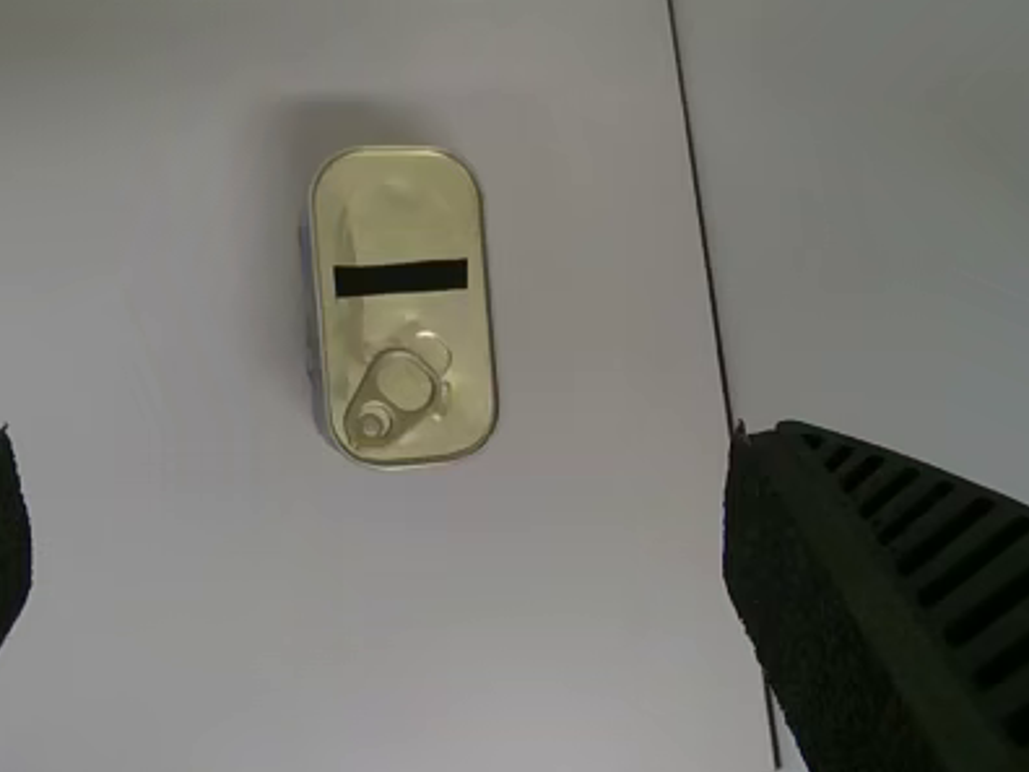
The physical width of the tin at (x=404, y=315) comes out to 57 millimeters.
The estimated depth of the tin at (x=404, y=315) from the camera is 322 millimeters.
